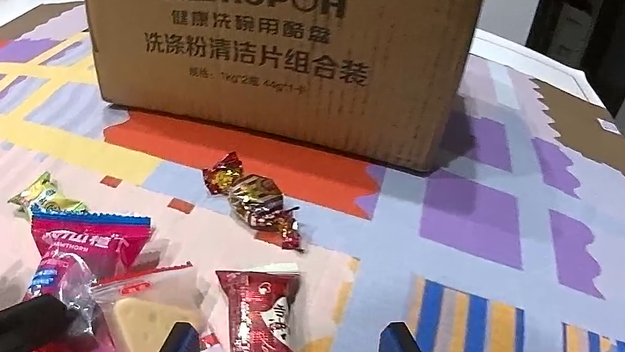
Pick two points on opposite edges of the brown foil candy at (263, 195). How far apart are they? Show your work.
Actual size ≈ 2.4 cm
Edges: (243, 219), (275, 182)
Apparent size = √((275 - 243)² + (219 - 182)²) = 49 px
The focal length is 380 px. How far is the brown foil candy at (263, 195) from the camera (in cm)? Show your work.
Depth = focal length · actual size / apparent size = 380 · 2.4 / 49 = 18.6 cm
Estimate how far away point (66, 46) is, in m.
0.355
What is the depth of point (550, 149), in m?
0.260
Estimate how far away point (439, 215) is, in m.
0.201
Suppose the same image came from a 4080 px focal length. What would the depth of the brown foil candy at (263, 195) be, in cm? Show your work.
Depth = focal length · actual size / apparent size = 4080 · 2.4 / 49 = 199.8 cm
